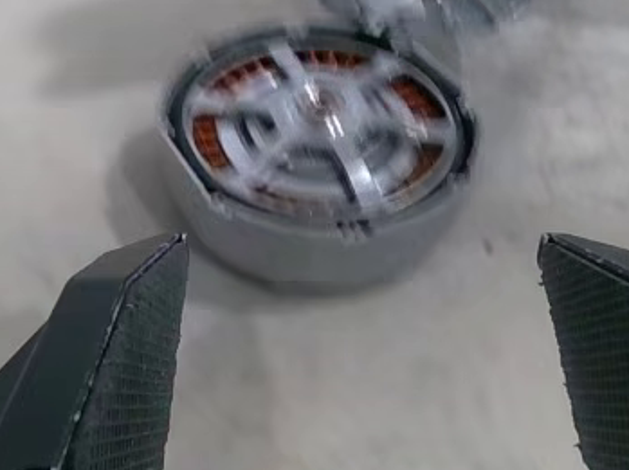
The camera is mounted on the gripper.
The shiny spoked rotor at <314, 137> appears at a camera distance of 19.4 cm.
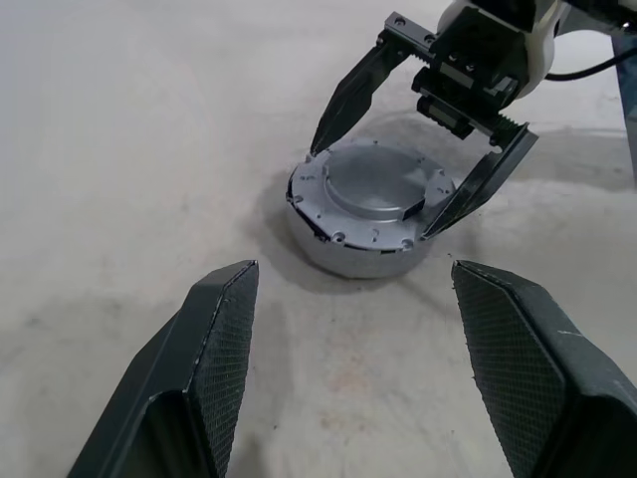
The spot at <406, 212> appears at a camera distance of 20.0 cm.
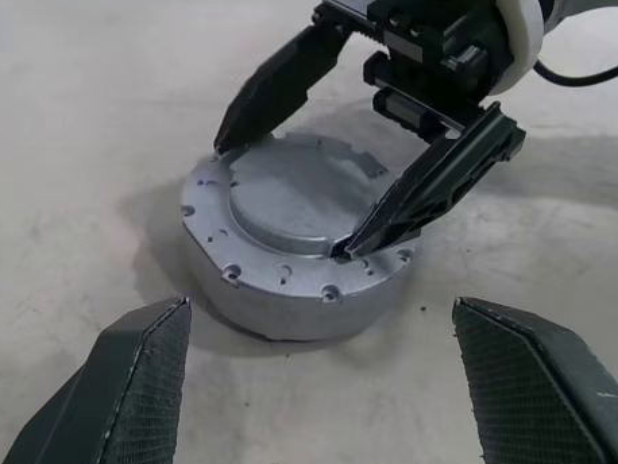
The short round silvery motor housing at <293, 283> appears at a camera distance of 17.9 cm.
